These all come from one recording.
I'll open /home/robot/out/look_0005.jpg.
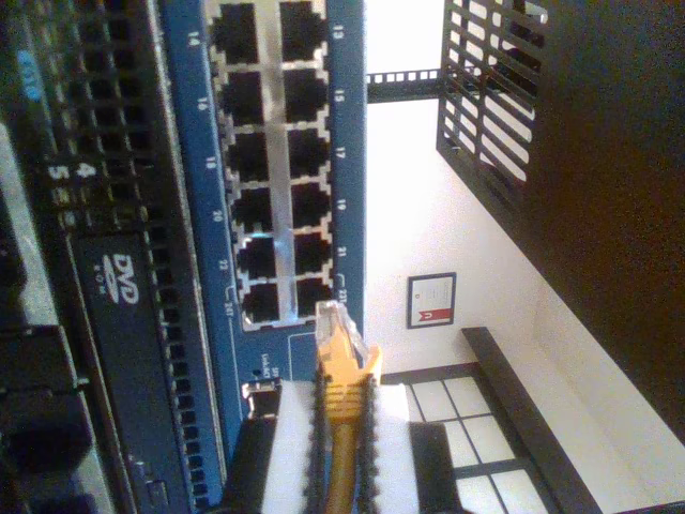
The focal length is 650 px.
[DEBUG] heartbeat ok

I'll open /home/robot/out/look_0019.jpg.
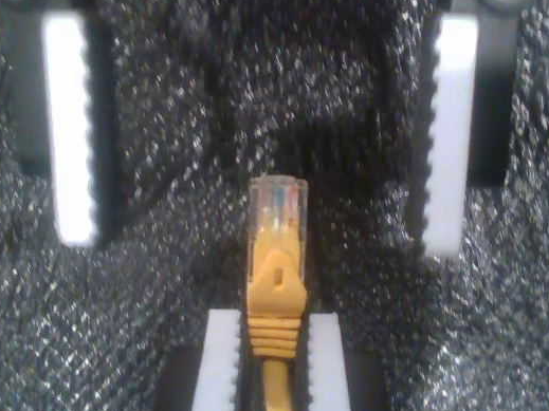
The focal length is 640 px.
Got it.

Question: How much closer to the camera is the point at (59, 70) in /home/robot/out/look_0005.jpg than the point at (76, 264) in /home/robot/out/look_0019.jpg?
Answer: 26.2 cm

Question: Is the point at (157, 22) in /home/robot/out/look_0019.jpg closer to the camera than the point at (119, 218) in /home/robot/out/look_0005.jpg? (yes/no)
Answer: no

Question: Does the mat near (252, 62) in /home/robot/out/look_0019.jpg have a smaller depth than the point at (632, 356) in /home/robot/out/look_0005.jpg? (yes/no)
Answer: no

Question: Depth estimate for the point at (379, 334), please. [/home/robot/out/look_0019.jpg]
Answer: 35.4 cm

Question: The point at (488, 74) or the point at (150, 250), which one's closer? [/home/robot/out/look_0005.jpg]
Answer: the point at (150, 250)

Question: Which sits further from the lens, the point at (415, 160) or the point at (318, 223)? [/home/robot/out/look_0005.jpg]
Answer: the point at (415, 160)

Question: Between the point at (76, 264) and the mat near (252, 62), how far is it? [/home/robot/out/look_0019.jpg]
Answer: 15.9 cm

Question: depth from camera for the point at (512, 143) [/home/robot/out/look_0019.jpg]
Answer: 35.4 cm

